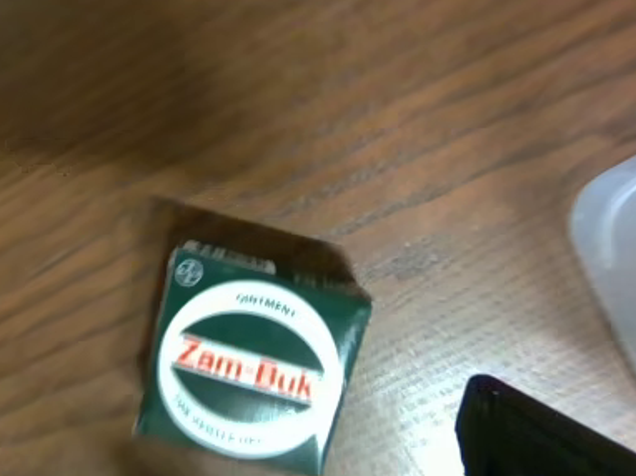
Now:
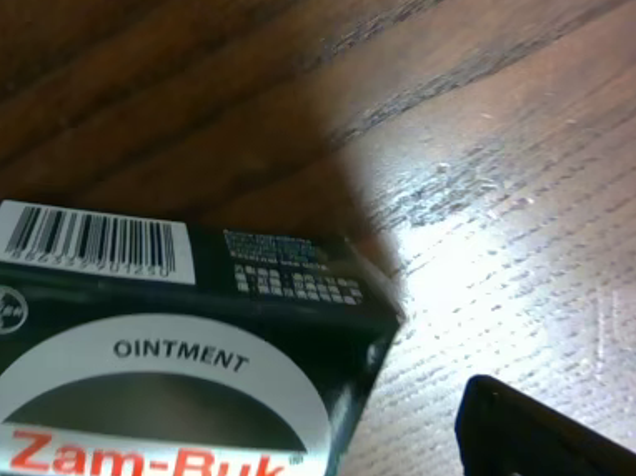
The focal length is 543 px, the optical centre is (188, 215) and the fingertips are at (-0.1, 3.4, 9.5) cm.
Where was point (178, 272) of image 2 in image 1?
[268, 269]
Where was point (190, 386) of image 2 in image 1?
[269, 323]
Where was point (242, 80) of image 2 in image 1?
[304, 195]
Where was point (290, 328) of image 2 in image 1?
[317, 297]
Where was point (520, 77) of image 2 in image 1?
[443, 204]
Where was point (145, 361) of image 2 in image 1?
[249, 306]
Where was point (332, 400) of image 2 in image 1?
[339, 343]
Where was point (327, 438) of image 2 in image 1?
[337, 368]
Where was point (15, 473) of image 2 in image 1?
[178, 366]
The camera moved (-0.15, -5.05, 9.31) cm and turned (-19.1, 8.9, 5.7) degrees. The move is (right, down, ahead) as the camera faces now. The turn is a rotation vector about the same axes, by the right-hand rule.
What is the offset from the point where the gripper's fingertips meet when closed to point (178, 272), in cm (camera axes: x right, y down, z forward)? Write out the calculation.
Same point in image 1: (268, 269)
Lens distortion: small
Without the rotation = (268, 269) rotated by (19.1, -8.9, -5.7) degrees = (179, 82)
Shift in y = 82 - 272 = -190 px
Pixels from centre = 82 - 215 = -133 px
Depth = (focal length * move down - pixels from centre * move ahead) / shift = (543 * (-5.05) - (-133) * 9.31) / (-190) = (-2742.15 - (-1238.23)) / (-190) = -1503.92 / (-190) = 7.9 cm
Right of the camera = (x - centre x) * depth / focal length = (178 - 188) * 7.9 / 543 = -0.1 cm
Down from the camera = (y - centre y) * depth / focal length = (272 - 215) * 7.9 / 543 = 0.8 cm
From the fingertips = (right, down, depth) - fingertips = (-0.1, 0.8, 7.9) - (-0.1, 3.4, 9.5) = (0.0, -2.6, -1.6) cm
Between the fingers? no
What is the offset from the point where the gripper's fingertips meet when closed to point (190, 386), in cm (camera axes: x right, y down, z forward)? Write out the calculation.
Same point in image 1: (269, 323)
Lens distortion: small
Without the rotation = (269, 323) rotated by (19.1, -8.9, -5.7) degrees = (184, 136)
Shift in y = 136 - 386 = -250 px
Pixels from centre = 136 - 215 = -79 px
Depth = (focal length * move down - pixels from centre * move ahead) / shift = (543 * (-5.05) - (-79) * 9.31) / (-250) = (-2742.15 - (-735.49)) / (-250) = -2006.66 / (-250) = 8.0 cm
Right of the camera = (x - centre x) * depth / focal length = (190 - 188) * 8.0 / 543 = 0.0 cm
Down from the camera = (y - centre y) * depth / focal length = (386 - 215) * 8.0 / 543 = 2.5 cm
From the fingertips = (right, down, depth) - fingertips = (0.0, 2.5, 8.0) - (-0.1, 3.4, 9.5) = (0.1, -0.9, -1.5) cm
Between the fingers? maybe
